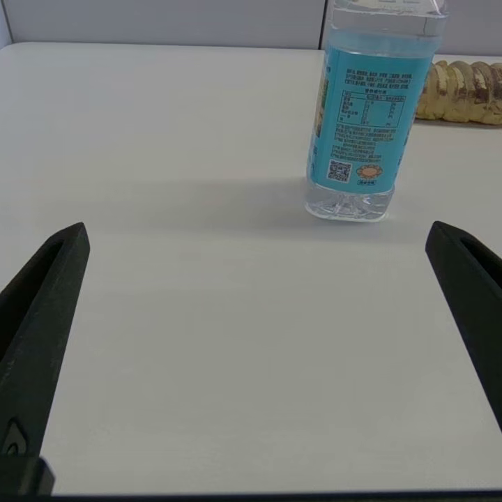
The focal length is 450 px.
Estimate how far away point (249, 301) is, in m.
0.243
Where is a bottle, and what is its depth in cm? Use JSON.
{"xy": [385, 32], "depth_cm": 22.3}
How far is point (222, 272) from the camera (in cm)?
26.0
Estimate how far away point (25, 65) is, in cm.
50.8
